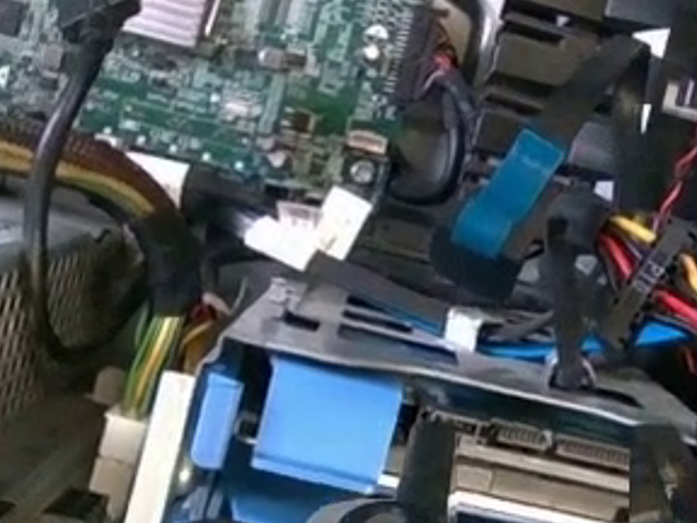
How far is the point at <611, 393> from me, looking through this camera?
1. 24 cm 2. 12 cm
1.

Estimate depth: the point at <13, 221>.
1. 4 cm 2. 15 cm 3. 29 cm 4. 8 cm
3.

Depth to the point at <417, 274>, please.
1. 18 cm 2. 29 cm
2.

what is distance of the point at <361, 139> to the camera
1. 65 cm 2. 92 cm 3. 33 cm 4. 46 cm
3.

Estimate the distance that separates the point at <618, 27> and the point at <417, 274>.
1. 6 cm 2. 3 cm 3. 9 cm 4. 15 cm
3.

